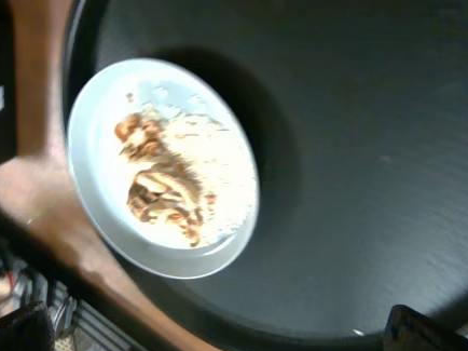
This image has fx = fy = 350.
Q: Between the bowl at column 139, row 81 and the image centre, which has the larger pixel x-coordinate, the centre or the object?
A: The centre
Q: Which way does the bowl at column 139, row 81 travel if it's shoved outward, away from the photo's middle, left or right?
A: Left
